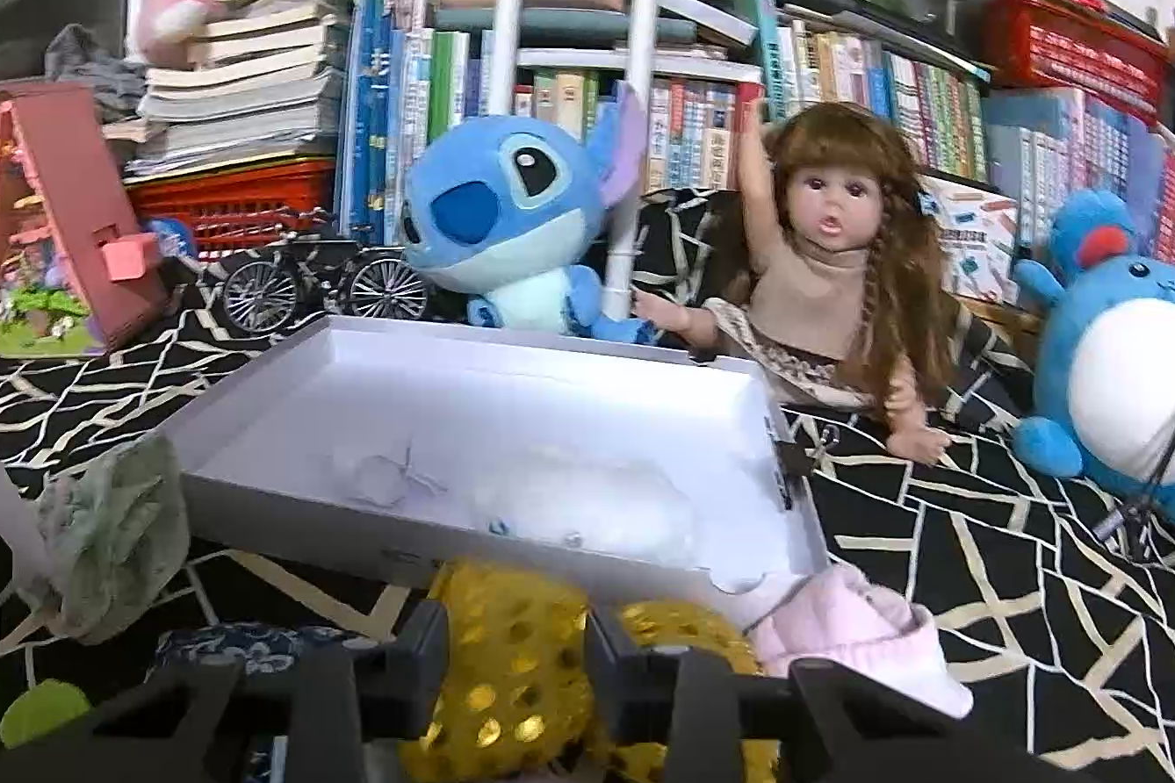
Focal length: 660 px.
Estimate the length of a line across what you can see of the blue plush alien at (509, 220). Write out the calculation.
Real size ≈ 14.1 cm
Edge pixels: (399, 226), (605, 215)
Apparent size = √((605 − 399)² + (226 − 215)²) = 206 px
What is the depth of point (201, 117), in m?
0.48
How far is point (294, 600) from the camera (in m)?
0.24
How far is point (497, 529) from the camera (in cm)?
23.5
